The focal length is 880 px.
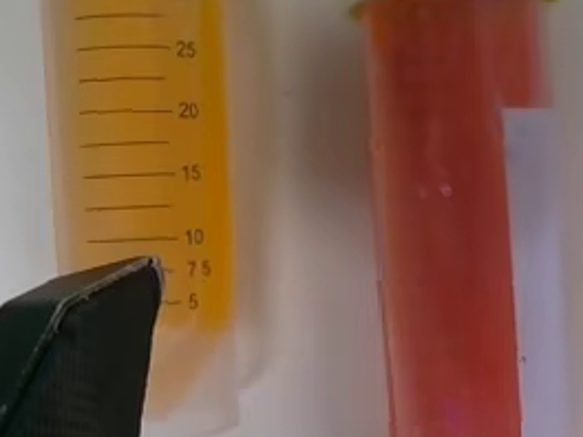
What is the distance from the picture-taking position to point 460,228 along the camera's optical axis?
128mm

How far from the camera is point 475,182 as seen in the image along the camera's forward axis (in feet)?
0.42

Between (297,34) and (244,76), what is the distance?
0.47 inches

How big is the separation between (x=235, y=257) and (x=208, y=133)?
26 mm

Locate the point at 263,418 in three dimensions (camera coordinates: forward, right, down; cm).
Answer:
(15.7, -0.5, 3.6)

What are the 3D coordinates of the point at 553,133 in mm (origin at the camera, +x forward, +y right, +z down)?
(132, 41, -13)

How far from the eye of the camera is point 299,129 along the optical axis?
15.4 centimetres

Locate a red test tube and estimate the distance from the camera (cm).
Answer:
(467, 248), 12.8 cm

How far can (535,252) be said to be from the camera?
129 millimetres

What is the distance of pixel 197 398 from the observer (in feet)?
0.48

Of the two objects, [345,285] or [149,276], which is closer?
[149,276]

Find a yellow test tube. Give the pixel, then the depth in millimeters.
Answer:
(142,47), 136 millimeters

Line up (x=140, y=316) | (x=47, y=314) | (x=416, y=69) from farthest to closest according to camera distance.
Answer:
(x=416, y=69)
(x=140, y=316)
(x=47, y=314)

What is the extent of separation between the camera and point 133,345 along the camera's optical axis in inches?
3.76

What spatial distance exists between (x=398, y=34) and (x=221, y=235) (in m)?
0.04

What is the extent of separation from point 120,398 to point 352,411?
0.07 m

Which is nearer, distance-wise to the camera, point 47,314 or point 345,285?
point 47,314

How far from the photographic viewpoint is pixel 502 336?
0.13 metres

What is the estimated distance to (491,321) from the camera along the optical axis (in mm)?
128
